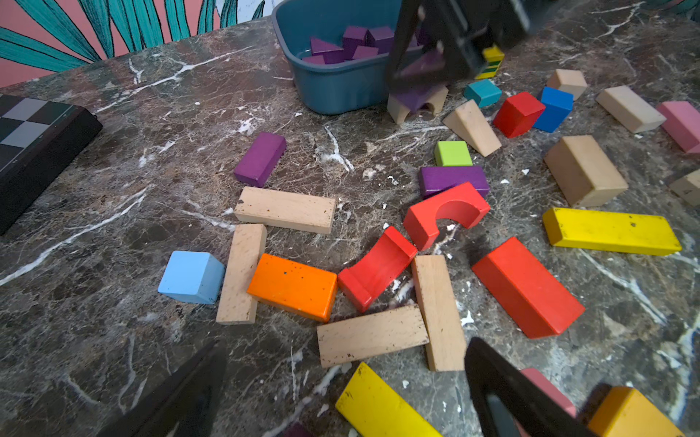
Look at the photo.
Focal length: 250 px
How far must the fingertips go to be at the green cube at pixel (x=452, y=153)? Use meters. 0.217 meters away.
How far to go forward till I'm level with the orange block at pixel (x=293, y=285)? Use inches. It's 2.8 inches.
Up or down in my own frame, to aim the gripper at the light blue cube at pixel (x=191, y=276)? To aim directly at the light blue cube at pixel (x=191, y=276), the end effector must shift, in its own frame, down.
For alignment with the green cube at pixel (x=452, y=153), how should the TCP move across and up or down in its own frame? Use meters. To center the green cube at pixel (x=452, y=153) on the tool axis, the gripper moves 0.111 meters right and 0.025 meters up.
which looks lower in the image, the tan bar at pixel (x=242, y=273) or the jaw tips The jaw tips are lower in the image.
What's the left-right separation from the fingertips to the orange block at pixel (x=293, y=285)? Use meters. Roughly 0.035 meters left for the orange block at pixel (x=293, y=285).
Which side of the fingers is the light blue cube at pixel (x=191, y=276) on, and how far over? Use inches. Should be 4.3 inches left.
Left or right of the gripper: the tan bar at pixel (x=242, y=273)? That's left.
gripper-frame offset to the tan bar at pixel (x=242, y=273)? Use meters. The TCP reaches the tan bar at pixel (x=242, y=273) after a tool-frame translation of 0.080 meters left, 0.040 meters down and 0.090 meters forward.
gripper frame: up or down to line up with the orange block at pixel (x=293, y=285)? For pointing at the orange block at pixel (x=293, y=285), the required vertical shift in gripper coordinates is down.
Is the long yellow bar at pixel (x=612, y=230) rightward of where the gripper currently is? Yes
